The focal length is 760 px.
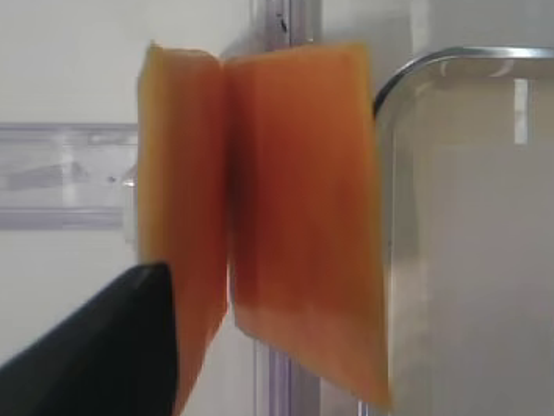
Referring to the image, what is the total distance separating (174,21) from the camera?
0.251 meters

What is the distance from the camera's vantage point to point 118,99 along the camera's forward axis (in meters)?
0.258

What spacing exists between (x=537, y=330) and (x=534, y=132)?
6.9 cm

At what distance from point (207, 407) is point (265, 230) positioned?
0.319 ft

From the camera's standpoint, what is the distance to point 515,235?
0.257 meters

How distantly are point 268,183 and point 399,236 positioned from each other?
7.3 cm

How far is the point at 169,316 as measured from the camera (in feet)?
0.398

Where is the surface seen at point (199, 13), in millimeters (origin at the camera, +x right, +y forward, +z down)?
(-26, 250, -64)

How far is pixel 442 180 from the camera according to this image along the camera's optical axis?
25.5 cm

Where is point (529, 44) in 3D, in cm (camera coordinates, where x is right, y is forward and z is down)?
(8.3, 24.2, -5.3)

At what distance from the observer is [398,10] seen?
0.244m

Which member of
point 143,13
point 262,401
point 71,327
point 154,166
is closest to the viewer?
point 71,327

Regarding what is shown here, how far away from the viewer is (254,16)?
24.9 cm

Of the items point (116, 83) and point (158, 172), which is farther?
point (116, 83)

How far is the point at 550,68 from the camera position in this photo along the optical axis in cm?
24.3

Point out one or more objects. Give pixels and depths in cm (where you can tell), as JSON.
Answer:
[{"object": "clear rack", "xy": [285, 11]}, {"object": "cheese", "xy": [271, 199], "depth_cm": 20.3}]

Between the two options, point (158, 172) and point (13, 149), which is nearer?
point (158, 172)

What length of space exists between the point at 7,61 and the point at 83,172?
0.043m
